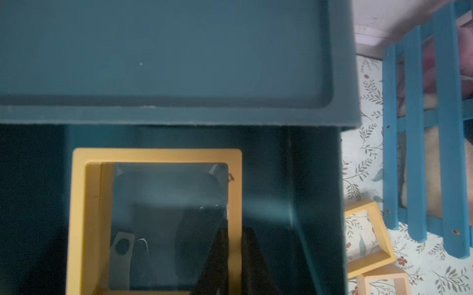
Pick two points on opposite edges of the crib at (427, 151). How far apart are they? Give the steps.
True size ≈ 28.0 cm
Edges: (427, 21), (427, 231)
Apparent size = 231 - 21 = 210 px
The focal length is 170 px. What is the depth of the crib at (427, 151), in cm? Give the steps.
Depth = focal length * true size / apparent size = 170 * 28.0 / 210 = 22.7 cm
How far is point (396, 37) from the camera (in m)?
0.311
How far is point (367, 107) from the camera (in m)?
0.299
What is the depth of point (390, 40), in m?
0.313
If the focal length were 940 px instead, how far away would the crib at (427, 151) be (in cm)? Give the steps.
Depth = focal length * true size / apparent size = 940 * 28.0 / 210 = 125.3 cm
